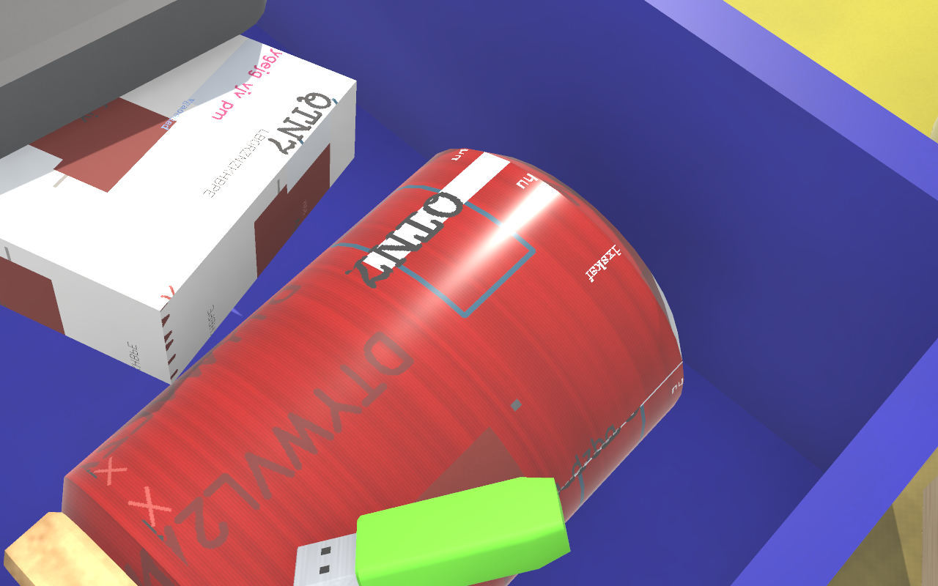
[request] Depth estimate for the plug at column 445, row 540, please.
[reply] 219mm.
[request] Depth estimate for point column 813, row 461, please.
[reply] 329mm.
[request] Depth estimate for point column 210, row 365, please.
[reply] 262mm.
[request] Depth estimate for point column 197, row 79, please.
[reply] 292mm.
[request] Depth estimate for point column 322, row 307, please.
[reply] 260mm.
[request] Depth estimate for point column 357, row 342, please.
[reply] 252mm.
